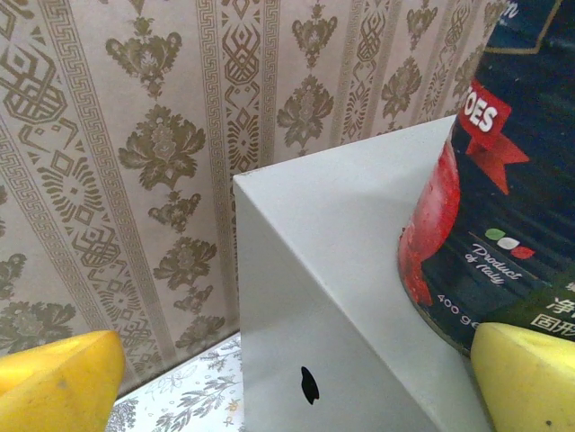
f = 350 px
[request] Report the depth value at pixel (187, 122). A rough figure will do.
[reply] 28 centimetres.
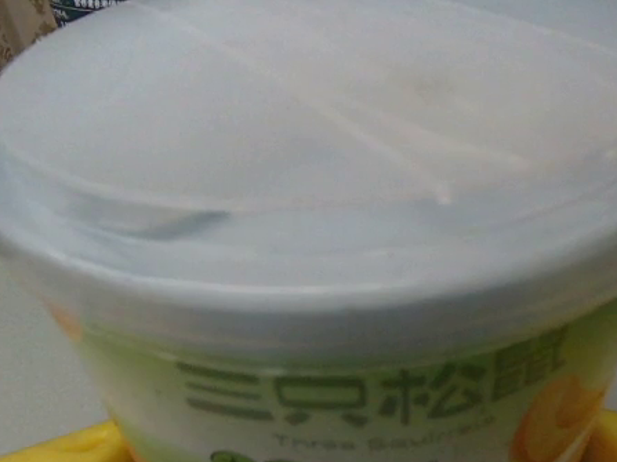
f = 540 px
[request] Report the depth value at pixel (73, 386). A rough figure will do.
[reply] 14 centimetres.
